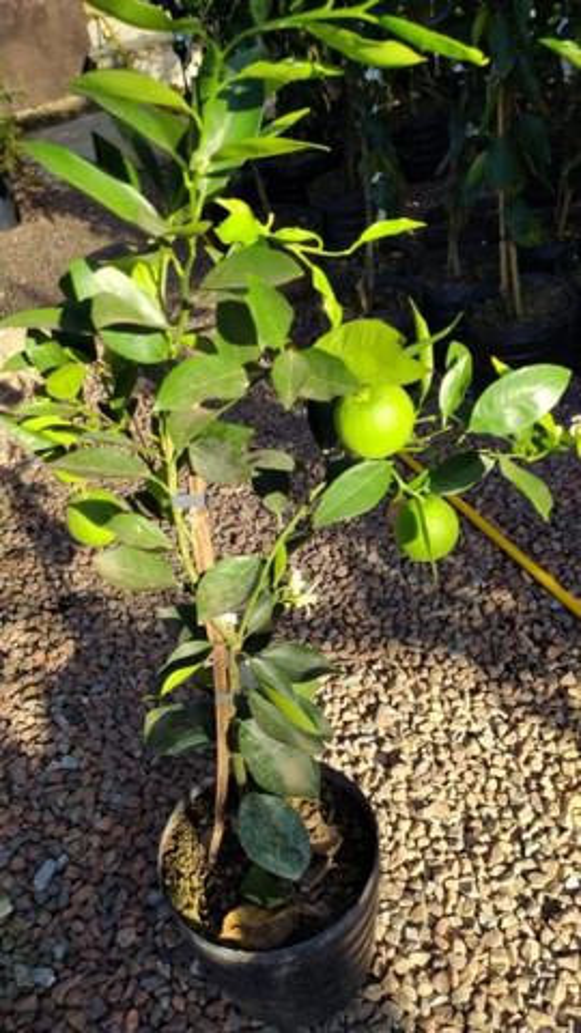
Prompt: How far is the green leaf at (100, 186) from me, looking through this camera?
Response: About 38.6 inches from the camera.

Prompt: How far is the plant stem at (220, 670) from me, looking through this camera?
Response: About 48.9 inches from the camera.

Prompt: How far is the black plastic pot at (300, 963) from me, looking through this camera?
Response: About 51.1 inches from the camera.

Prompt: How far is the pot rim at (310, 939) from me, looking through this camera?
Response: About 51.1 inches from the camera.

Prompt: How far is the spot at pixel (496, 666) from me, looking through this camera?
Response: About 69.4 inches from the camera.

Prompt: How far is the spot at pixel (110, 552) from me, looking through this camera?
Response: About 45.5 inches from the camera.

